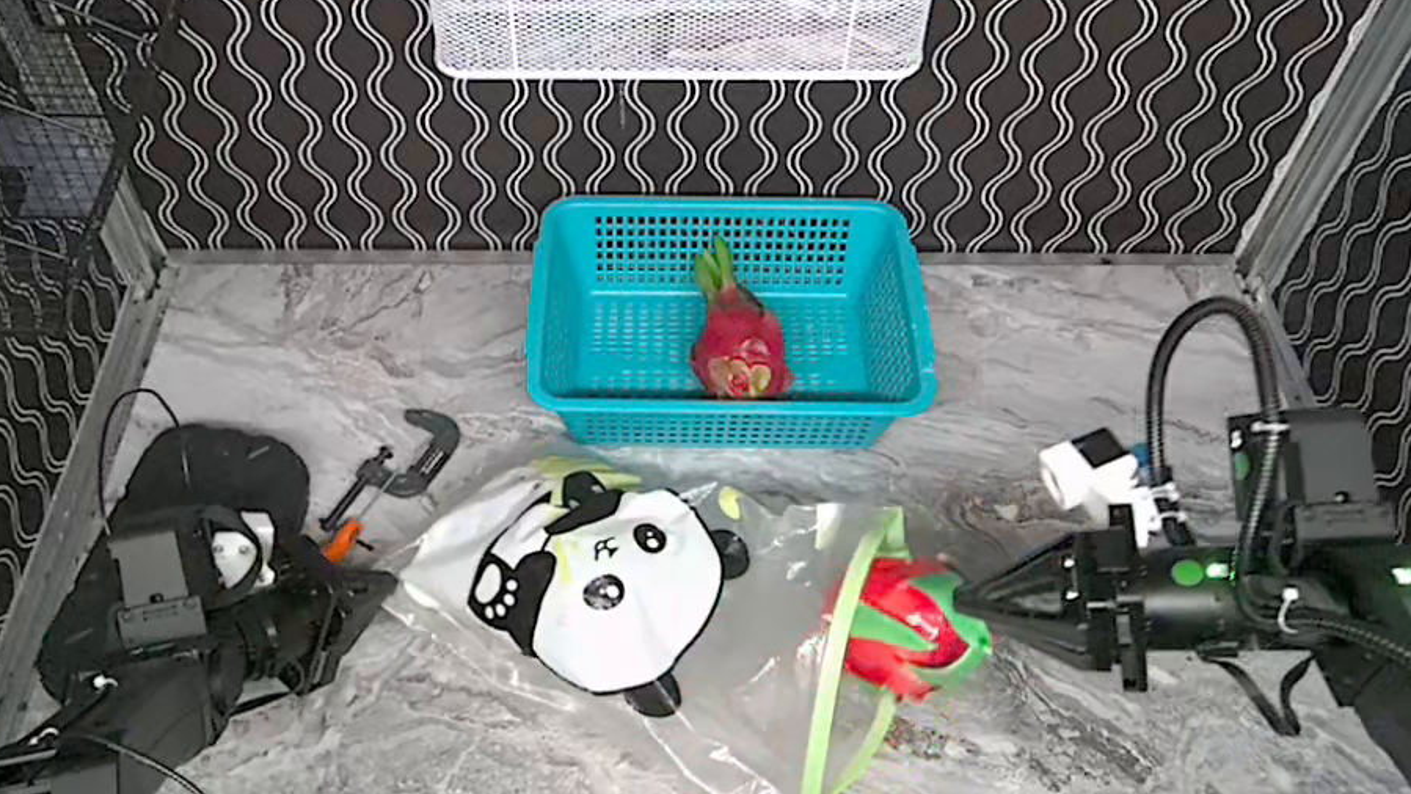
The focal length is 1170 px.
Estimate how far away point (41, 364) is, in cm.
108.4
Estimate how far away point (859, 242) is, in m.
1.141
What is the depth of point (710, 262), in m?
1.153
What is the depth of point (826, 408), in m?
1.113
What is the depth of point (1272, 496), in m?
0.611
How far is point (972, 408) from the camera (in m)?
1.122
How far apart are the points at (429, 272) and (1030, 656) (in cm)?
69.0
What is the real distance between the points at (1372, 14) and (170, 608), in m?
1.095
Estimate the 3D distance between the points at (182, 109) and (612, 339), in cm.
47.1
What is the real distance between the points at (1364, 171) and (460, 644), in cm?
93.7
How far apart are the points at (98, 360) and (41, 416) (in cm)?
12.6
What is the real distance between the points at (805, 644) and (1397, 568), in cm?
33.1
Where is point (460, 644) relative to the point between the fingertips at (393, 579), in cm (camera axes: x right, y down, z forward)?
5.4, 4.8, -1.0
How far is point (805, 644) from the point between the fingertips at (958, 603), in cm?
10.6
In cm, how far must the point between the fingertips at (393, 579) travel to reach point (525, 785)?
18.7
